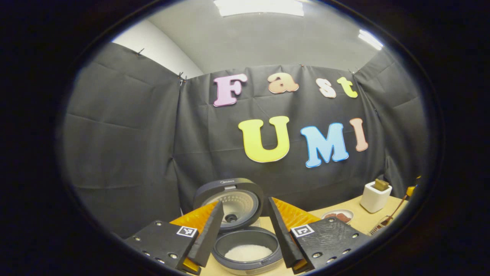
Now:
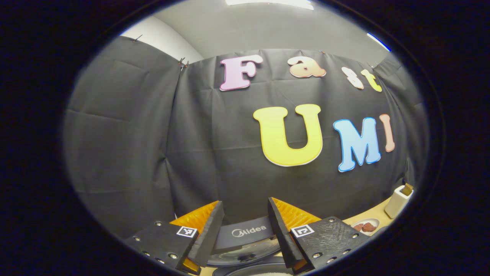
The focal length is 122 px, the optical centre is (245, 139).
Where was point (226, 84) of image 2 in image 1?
[218, 101]
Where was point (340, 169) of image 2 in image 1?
[307, 165]
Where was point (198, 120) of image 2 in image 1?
[197, 129]
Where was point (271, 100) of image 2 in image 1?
[252, 114]
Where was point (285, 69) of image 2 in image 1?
[265, 86]
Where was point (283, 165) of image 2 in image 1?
[259, 161]
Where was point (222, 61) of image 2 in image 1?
[215, 80]
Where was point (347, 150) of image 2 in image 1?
[313, 150]
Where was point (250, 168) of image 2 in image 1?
[236, 164]
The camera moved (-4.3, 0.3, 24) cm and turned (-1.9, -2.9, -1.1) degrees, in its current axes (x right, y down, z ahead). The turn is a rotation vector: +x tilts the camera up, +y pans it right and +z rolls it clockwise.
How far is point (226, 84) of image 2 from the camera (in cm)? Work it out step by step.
In image 1: (218, 101)
Lens distortion: too large to triangulate
Depth by eye ≈ 70.1 cm
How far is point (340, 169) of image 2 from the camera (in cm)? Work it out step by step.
In image 1: (307, 165)
Lens distortion: too large to triangulate
Depth by eye ≈ 48.1 cm
